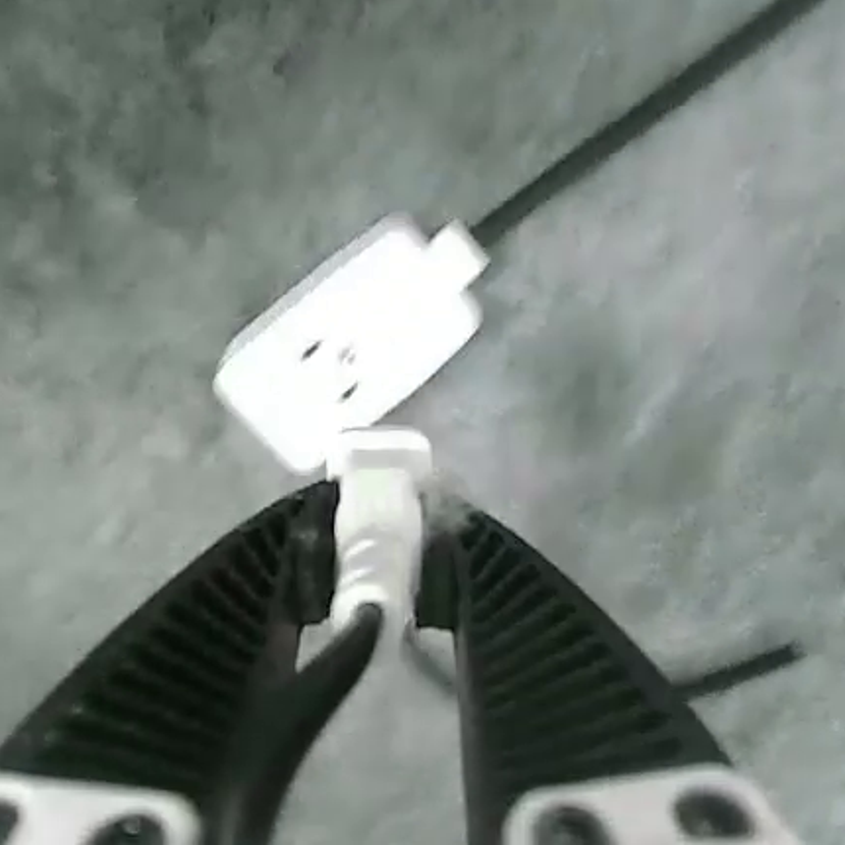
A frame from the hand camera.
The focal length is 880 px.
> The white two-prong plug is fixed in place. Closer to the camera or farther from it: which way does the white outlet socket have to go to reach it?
Closer.
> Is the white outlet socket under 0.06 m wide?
Yes.
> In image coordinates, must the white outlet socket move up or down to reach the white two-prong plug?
Down.
